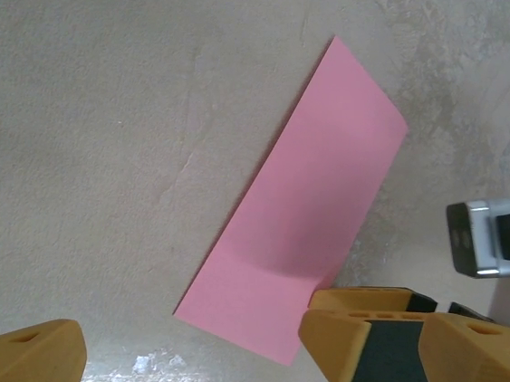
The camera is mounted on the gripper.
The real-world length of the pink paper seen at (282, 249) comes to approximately 0.200 m.
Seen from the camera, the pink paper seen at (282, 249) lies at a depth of 0.223 m.
